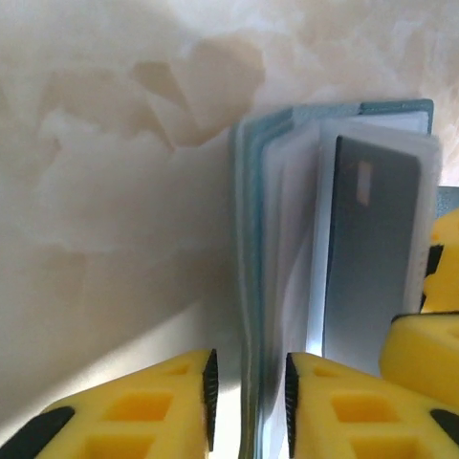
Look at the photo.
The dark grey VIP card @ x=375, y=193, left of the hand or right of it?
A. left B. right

B.

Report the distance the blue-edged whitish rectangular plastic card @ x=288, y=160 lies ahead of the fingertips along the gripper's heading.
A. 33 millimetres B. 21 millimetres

A.

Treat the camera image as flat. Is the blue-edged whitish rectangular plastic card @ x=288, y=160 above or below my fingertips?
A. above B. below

A.

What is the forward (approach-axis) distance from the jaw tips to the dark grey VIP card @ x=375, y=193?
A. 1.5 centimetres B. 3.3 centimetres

B.

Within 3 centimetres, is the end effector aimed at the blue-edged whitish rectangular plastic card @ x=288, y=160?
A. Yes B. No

B.

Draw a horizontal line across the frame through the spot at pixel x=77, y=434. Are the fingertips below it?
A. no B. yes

A.

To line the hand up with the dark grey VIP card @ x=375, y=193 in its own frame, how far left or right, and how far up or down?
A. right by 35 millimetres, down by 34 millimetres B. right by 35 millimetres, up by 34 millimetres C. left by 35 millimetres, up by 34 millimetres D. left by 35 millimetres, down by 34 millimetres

B.

